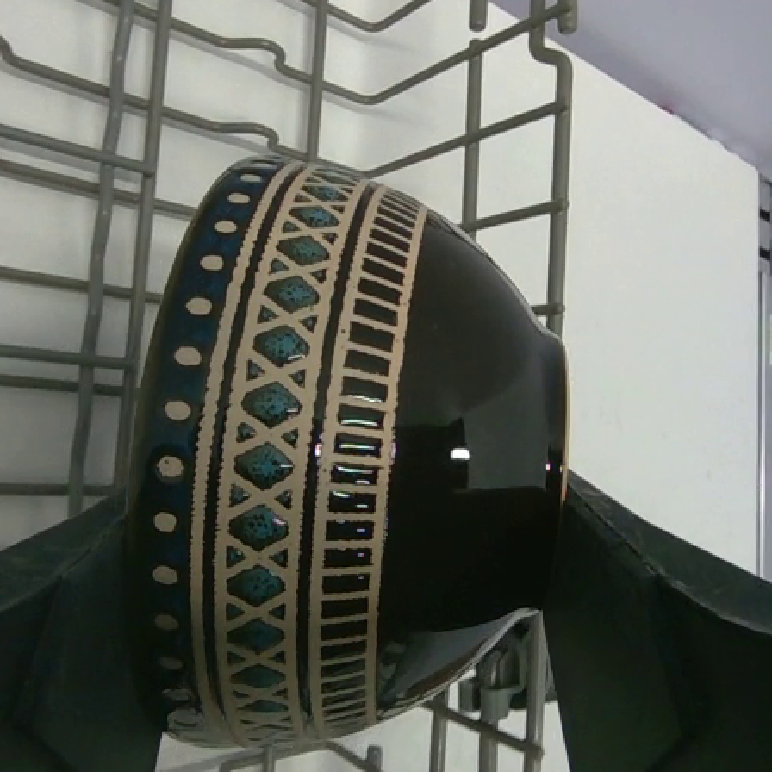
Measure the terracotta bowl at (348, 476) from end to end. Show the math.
Physical span ≈ 8.7 cm
Edges: (323, 737), (375, 183)
Span in pixels = √((375 − 323)² + (737 − 183)²) = 556 px
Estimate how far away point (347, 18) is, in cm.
27.7
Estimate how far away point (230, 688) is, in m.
0.10
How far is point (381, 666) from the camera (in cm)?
10.7
